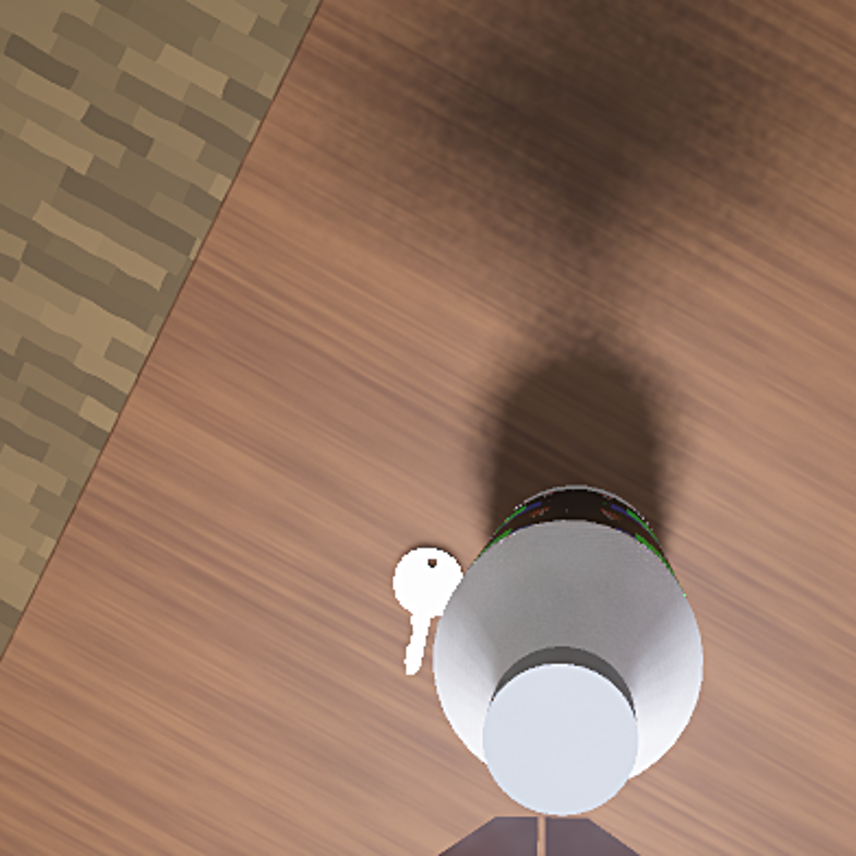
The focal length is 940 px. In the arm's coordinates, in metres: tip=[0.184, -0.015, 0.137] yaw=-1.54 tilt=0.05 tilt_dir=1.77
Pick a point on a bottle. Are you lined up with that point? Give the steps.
Bottle: pixel (562, 691)
Where the gripper would land: (552, 730)
Error right in the picture ≈ 0.001 m
Error up in the picture ≈ 0.007 m
Picture right, in the arm's axes = (cos(yaw), sin(yaw)) = (cos(-1.54), sin(-1.54)) = (0.031, -1.000)
Picture up, in the arm's axes = (-sin(yaw), cos(yaw)) = (1.000, 0.031)
Move = error right · picture right + error up · picture up = 0.001 · (0.031, -1.000) + 0.007 · (1.000, 0.031) = (0.007, -0.001) m
New position = tip + move = (0.184, -0.015) + (0.007, -0.001) = (0.191, -0.016) m
Distance to move = √(0.007² + (-0.001)²) = 0.007 m
Lined up (within 0.02 m)? 0.007 < 0.02, so yes
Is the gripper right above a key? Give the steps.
Key: pixel (424, 592)
Where the gripper would land: (552, 730)
Error right in the picture ≈ -0.056 m
Error up in the picture ≈ -0.010 m (measured in the arm's xy plane; from this camera angle, the point appears above the landing spot)
Picture right, in the arm's axes = (cos(yaw), sin(yaw)) = (cos(-1.54), sin(-1.54)) = (0.031, -1.000)
Picture up, in the arm's axes = (-sin(yaw), cos(yaw)) = (1.000, 0.031)
Move = error right · picture right + error up · picture up = -0.056 · (0.031, -1.000) + (-0.010) · (1.000, 0.031) = (-0.012, 0.056) m
New position = tip + move = (0.184, -0.015) + (-0.012, 0.056) = (0.172, 0.041) m
Distance to move = √((-0.012)² + 0.056²) = 0.057 m
Lined up (within 0.02 m)? 0.057 ≥ 0.02, so no
